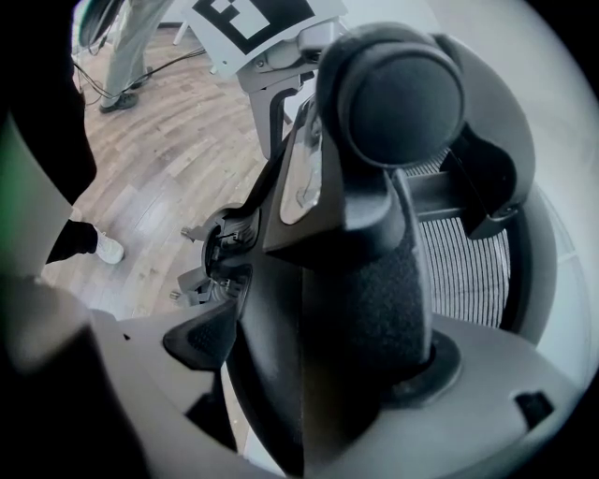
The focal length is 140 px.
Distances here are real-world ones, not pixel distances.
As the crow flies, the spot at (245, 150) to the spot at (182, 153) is 56 centimetres.
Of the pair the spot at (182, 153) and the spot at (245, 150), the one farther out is the spot at (245, 150).
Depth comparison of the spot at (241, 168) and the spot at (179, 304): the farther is the spot at (241, 168).
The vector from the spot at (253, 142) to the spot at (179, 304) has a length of 146 centimetres.
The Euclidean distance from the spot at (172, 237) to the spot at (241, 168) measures 76 centimetres.
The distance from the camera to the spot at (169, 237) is 64 centimetres.
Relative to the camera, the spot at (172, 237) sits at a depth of 65 centimetres.
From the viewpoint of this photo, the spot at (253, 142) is 120 centimetres away.
